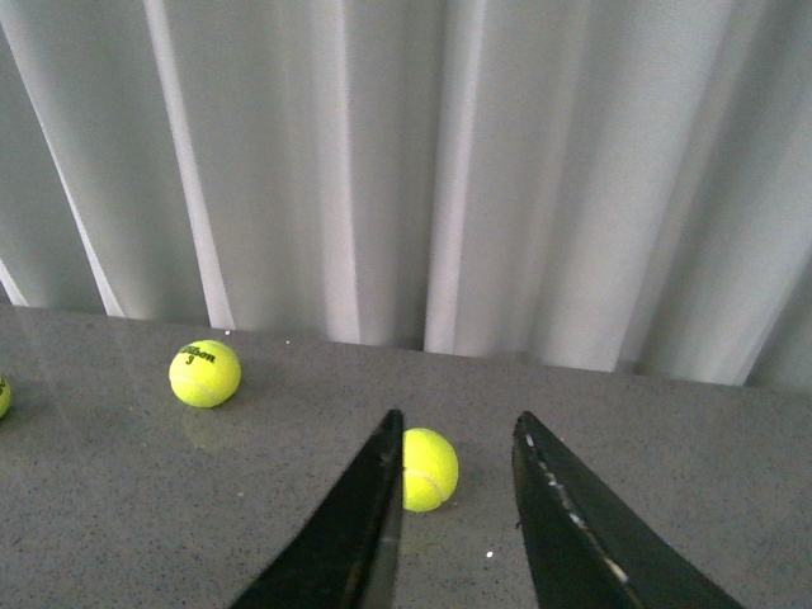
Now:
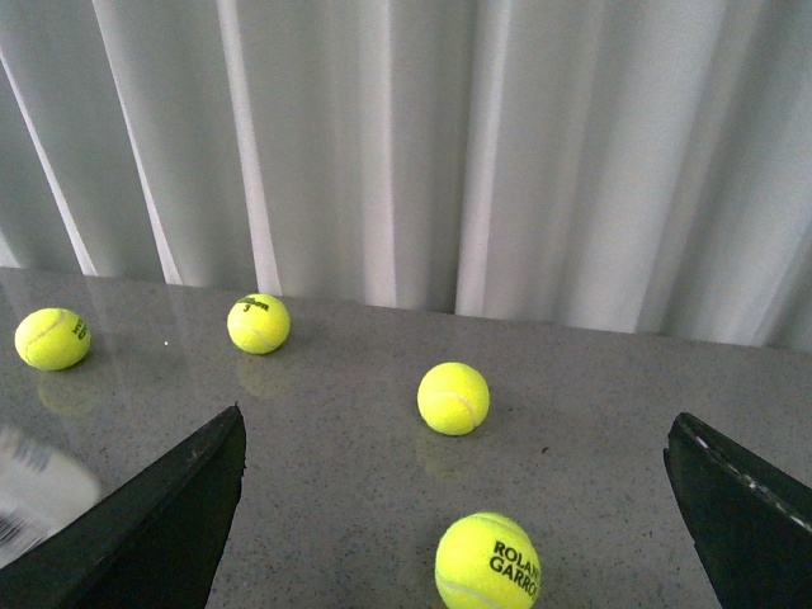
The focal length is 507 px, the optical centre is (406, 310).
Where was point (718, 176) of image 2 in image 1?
[705, 212]
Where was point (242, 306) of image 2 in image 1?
[185, 357]
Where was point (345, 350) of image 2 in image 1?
[303, 399]
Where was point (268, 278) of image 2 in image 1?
[219, 311]
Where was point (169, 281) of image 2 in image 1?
[109, 312]
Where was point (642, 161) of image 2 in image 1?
[626, 198]
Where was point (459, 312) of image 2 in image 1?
[428, 349]
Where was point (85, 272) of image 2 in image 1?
[14, 301]
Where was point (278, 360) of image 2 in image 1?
[228, 414]
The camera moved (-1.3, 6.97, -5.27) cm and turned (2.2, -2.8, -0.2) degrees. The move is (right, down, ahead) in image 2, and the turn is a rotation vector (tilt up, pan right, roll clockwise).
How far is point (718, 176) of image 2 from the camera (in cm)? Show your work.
In image 1: (705, 212)
Lens distortion: small
Corrected for the turn = (705, 212) rotated by (-2.2, 2.8, 0.2) degrees = (738, 230)
Parallax in y = 230 − 176 = 54 px
Pixels from centre = 230 − 310 = -80 px
Depth = (focal length × move down − pixels from centre × move ahead) ÷ parallax = (507 × 6.97 − (-80) × (-5.27)) ÷ 54 = (3533.79 − 421.6) ÷ 54 = 3112.19 ÷ 54 = 57.6 cm
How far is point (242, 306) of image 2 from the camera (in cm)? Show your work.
In image 1: (185, 357)
Lens distortion: small
Corrected for the turn = (185, 357) rotated by (-2.2, 2.8, 0.2) degrees = (213, 375)
Parallax in y = 375 − 306 = 69 px
Pixels from centre = 375 − 310 = 65 px
Depth = (focal length × move down − pixels from centre × move ahead) ÷ parallax = (507 × 6.97 − 65 × (-5.27)) ÷ 69 = (3533.79 − (-342.55)) ÷ 69 = 3876.34 ÷ 69 = 56.2 cm
